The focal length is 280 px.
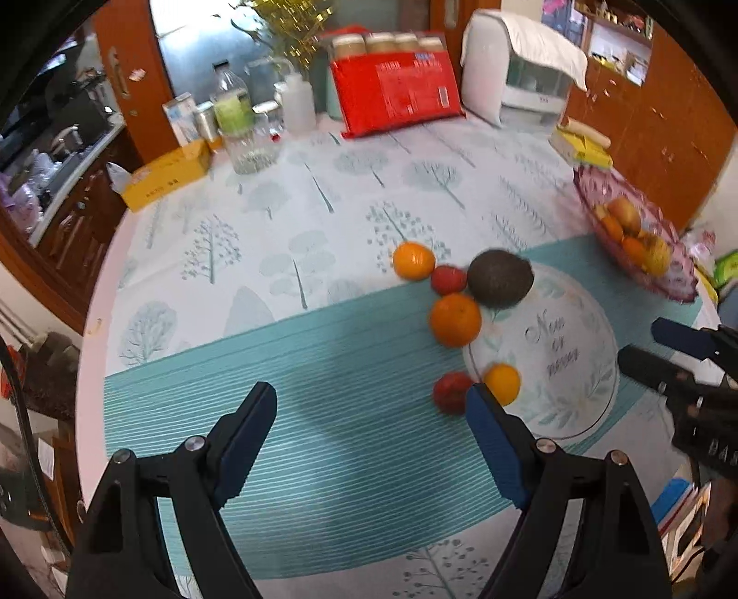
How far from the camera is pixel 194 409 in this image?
21.9cm

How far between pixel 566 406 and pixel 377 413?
182 mm

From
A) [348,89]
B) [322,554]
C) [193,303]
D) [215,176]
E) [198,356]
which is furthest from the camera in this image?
[215,176]

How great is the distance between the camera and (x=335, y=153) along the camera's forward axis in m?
0.42

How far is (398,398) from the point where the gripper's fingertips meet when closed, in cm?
10.5

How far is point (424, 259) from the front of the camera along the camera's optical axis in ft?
0.84

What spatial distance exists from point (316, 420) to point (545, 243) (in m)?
0.34

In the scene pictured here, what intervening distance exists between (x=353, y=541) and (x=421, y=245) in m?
0.27

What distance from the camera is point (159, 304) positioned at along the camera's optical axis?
27.9 centimetres

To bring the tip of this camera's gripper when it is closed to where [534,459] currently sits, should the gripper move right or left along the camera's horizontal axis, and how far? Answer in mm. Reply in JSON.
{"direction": "right", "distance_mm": 50}

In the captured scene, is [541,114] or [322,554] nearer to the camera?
[322,554]

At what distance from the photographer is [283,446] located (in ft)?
0.68

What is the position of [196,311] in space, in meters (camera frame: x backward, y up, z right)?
(-0.272, 0.001, -0.188)

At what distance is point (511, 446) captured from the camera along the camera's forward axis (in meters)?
0.07

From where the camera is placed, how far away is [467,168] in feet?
1.29

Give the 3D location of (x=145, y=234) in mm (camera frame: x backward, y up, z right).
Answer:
(-350, 129, -367)

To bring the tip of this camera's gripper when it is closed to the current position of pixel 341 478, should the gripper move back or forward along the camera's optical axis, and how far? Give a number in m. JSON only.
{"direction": "forward", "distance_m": 0.063}

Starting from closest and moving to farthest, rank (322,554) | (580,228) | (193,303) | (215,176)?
(322,554), (193,303), (580,228), (215,176)

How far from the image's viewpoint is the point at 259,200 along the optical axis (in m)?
0.36

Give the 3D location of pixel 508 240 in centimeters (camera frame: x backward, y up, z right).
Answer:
(-31.3, 8.9, 17.6)

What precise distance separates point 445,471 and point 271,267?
264 mm

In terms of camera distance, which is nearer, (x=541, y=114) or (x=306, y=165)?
(x=306, y=165)

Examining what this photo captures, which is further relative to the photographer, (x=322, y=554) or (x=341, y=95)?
(x=341, y=95)

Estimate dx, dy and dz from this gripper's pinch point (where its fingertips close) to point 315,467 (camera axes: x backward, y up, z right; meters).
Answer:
(-0.067, -0.088, -0.041)

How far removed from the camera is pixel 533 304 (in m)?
0.27

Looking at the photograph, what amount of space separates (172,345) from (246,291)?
0.342 ft

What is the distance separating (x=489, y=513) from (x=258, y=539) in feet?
0.62
